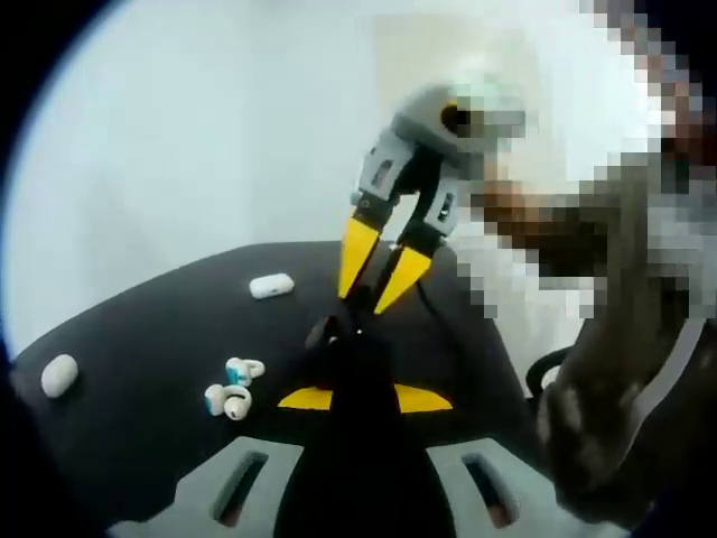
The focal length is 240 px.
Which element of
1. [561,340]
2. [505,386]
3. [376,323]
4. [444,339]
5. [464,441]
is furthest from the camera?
[561,340]

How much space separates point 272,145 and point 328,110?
226 mm

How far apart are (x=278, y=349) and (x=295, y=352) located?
16mm

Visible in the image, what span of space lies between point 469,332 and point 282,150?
0.783 meters

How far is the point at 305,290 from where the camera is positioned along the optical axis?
1.006 ft

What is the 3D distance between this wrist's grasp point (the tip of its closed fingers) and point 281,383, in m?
0.057

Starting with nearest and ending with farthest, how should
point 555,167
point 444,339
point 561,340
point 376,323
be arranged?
1. point 444,339
2. point 376,323
3. point 555,167
4. point 561,340

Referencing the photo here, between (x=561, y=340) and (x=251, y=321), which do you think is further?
(x=561, y=340)

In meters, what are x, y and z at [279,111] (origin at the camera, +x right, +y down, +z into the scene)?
(-0.303, -0.574, 0.638)

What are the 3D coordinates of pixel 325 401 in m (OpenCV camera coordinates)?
(-0.016, 0.050, 0.084)

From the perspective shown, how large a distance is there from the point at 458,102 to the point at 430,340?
0.178m

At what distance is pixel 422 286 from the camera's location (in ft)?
1.034

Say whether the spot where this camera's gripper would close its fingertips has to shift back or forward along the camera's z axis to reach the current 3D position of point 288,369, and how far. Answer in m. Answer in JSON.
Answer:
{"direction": "forward", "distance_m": 0.026}

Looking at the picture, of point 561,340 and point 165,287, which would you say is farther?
point 561,340

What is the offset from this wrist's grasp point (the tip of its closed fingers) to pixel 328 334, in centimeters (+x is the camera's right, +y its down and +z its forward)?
(-1.9, -1.7, 0.8)

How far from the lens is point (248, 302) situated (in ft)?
0.885

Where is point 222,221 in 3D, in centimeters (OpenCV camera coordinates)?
(-47.4, -18.0, 66.1)

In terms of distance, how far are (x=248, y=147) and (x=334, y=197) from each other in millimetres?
395

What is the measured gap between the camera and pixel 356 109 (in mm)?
618

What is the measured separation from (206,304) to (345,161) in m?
0.593

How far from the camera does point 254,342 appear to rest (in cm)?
18.2

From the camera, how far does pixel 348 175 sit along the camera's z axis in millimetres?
693

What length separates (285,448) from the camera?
0.172 ft

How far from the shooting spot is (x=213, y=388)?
10.4 centimetres

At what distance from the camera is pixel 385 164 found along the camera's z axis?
6.04 inches

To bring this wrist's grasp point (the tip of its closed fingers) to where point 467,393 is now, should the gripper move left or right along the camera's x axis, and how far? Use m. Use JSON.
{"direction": "right", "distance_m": 0.063}

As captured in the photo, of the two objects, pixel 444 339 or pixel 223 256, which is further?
pixel 223 256
